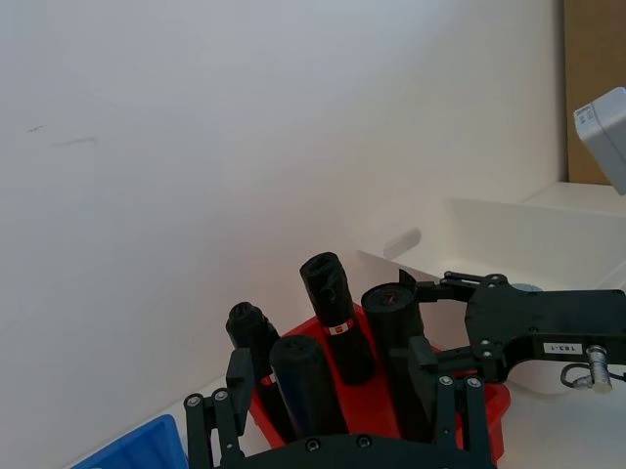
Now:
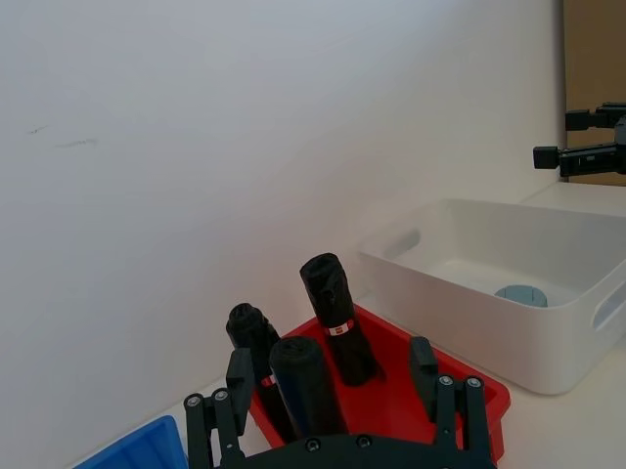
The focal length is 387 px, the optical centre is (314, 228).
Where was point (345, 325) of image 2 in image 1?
[345, 325]
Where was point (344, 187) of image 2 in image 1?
[344, 186]
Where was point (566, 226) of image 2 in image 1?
[566, 225]
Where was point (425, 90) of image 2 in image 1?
[426, 89]
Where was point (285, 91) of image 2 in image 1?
[285, 90]
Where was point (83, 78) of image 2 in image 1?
[82, 76]
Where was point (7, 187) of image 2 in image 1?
[6, 185]
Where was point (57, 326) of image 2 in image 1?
[56, 325]
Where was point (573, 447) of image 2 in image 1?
[573, 446]
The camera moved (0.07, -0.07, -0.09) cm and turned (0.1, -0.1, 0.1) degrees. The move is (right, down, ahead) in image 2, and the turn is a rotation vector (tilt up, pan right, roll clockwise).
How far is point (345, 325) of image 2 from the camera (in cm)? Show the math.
In image 1: (345, 325)
Lens distortion: small
Without the rotation = (345, 325) rotated by (-0.1, 0.1, -0.1) degrees = (346, 326)
Disparity in x = 346 - 345 = 1 px, too small to triangulate
Depth by eye ≈ 41.6 cm
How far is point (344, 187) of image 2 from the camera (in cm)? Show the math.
In image 1: (344, 186)
Lens distortion: small
Without the rotation = (344, 186) rotated by (-0.1, 0.1, -0.1) degrees = (345, 187)
Disparity in x = 345 - 344 = 1 px, too small to triangulate
Depth by eye ≈ 58.5 cm
